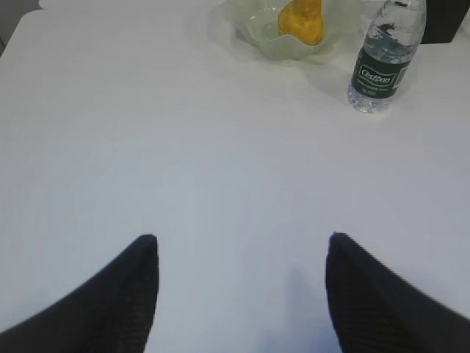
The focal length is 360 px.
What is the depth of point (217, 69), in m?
0.540
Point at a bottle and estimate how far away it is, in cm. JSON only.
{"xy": [384, 58], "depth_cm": 42.3}
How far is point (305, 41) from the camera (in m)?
0.544
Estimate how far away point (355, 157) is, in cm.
43.9
